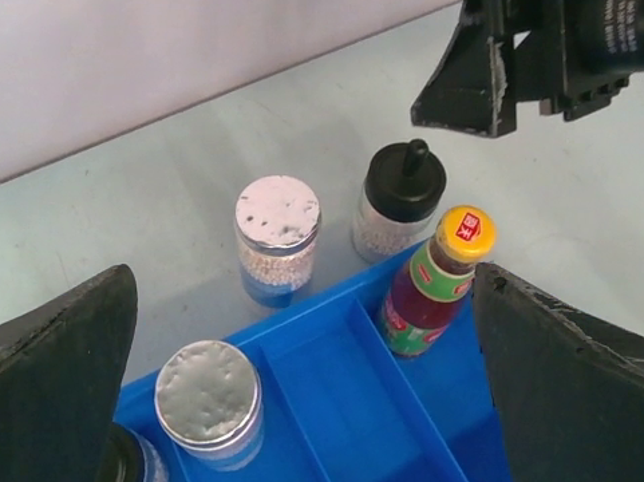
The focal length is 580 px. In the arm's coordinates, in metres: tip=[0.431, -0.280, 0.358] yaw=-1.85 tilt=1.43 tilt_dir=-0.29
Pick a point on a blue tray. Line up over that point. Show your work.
Blue tray: at (383, 447)
Where the gripper would land: (279, 464)
Offset right in the image ≈ 0.082 m
Offset up in the image ≈ 0.013 m
Image right, in the arm's axes = (cos(yaw), sin(yaw)) = (cos(-1.85), sin(-1.85)) = (-0.276, -0.961)
Image up, in the arm's axes = (-sin(yaw), cos(yaw)) = (0.961, -0.276)
Move = offset right × image right + offset up × image up = 0.082 × (-0.276, -0.961) + 0.013 × (0.961, -0.276) = (-0.010, -0.082) m
New position = tip + move = (0.431, -0.280) + (-0.010, -0.082) = (0.421, -0.362) m
Distance to move = √((-0.010)² + (-0.082)²) = 0.083 m
Lined up before moving (within 0.02 m)? 0.083 ≥ 0.02, so no
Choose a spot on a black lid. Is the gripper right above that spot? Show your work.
Black lid: at (407, 180)
Where the gripper would land: (279, 464)
Offset right in the image ≈ 0.092 m
Offset up in the image ≈ 0.191 m
Image right, in the arm's axes = (cos(yaw), sin(yaw)) = (cos(-1.85), sin(-1.85)) = (-0.276, -0.961)
Image up, in the arm's axes = (-sin(yaw), cos(yaw)) = (0.961, -0.276)
Move = offset right × image right + offset up × image up = 0.092 × (-0.276, -0.961) + 0.191 × (0.961, -0.276) = (0.158, -0.141) m
New position = tip + move = (0.431, -0.280) + (0.158, -0.141) = (0.589, -0.421) m
Distance to move = √(0.158² + (-0.141)²) = 0.212 m
Lined up (within 0.02 m)? 0.212 ≥ 0.02, so no
